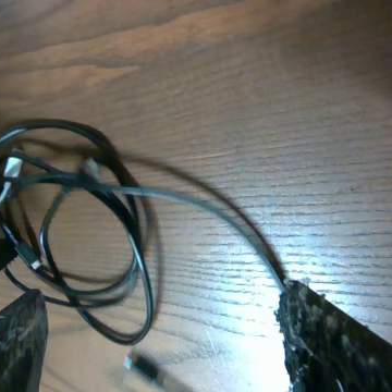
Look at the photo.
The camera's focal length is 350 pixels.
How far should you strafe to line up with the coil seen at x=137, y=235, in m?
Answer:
0.012 metres to the left
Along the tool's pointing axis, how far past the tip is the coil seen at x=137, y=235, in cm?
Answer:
13.3 centimetres
